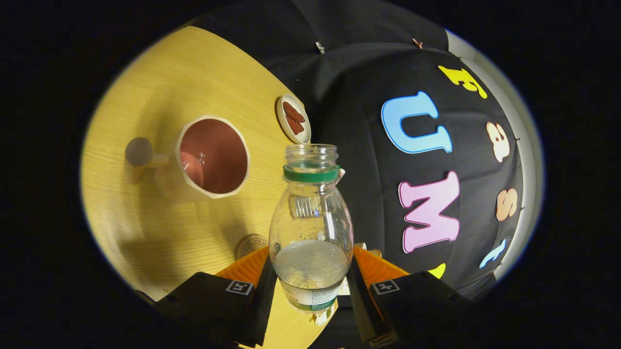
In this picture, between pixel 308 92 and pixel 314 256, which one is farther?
pixel 308 92

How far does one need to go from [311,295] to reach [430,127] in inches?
28.50

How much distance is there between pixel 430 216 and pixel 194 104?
0.798 meters

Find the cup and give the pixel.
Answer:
(211, 157)

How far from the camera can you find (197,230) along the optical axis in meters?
0.150

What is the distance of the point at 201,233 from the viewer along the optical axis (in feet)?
0.505

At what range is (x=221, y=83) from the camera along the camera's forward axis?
0.812 feet

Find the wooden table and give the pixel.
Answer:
(159, 87)

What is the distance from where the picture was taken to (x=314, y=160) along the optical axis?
0.086 metres

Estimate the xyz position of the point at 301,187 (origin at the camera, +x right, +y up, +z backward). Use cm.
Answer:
(-0.8, -0.4, -8.9)

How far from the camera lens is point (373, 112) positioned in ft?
1.926

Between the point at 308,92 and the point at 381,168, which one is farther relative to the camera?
the point at 308,92

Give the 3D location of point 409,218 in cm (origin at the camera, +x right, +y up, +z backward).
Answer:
(36.9, -16.8, -52.6)

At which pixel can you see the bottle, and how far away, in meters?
[311,227], 0.089 meters

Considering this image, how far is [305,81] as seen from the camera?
2.348 ft

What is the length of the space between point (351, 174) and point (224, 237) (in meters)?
0.525

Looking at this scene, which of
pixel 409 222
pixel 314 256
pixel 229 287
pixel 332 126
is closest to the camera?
pixel 229 287

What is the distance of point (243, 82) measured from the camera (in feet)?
1.096

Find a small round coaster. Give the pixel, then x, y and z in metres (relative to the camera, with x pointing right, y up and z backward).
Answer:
(252, 246), at (-0.104, -0.125, -0.229)

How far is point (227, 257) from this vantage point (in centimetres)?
17.6

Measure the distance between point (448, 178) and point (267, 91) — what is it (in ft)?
2.579
